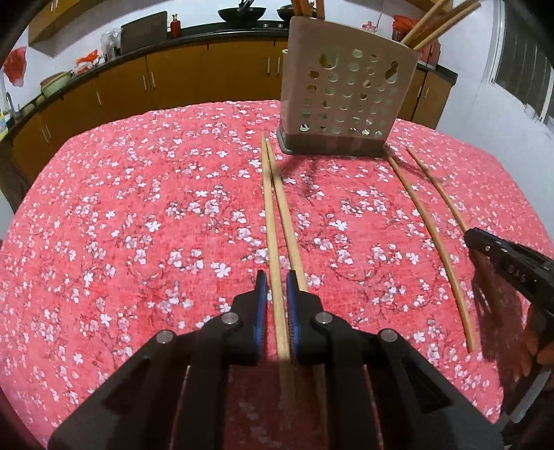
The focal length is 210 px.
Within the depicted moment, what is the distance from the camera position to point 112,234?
0.141m

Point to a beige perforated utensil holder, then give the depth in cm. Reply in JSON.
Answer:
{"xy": [345, 100], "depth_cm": 17.3}

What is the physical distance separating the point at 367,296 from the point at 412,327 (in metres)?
0.043

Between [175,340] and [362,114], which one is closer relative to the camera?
[175,340]

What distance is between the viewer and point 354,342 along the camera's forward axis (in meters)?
0.065

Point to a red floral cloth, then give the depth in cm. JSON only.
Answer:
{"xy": [139, 225], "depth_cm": 14.9}

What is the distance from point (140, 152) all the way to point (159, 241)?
150mm

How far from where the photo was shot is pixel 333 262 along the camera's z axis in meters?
0.142

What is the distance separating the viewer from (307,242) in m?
0.151

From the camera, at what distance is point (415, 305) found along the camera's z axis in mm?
122

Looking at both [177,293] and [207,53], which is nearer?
[177,293]

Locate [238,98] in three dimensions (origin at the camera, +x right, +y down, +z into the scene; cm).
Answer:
(-23.8, -79.9, 114.5)

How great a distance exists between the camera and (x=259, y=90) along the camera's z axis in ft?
3.686

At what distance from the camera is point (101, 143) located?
0.235 metres

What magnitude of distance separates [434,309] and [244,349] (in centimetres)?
14.3

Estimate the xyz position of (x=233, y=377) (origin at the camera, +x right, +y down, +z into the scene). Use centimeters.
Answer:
(-2.3, 8.2, 9.3)

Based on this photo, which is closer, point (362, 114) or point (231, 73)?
point (362, 114)

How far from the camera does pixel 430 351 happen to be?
100 millimetres

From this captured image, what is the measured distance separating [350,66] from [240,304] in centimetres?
20.1
